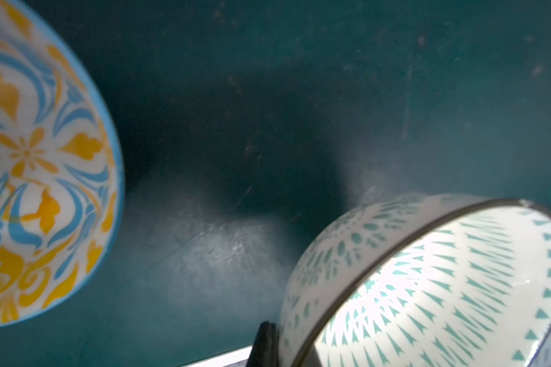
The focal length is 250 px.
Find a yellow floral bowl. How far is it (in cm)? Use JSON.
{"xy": [31, 162], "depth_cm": 12.4}
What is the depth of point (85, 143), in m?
0.124
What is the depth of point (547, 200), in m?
0.198
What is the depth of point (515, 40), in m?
0.162
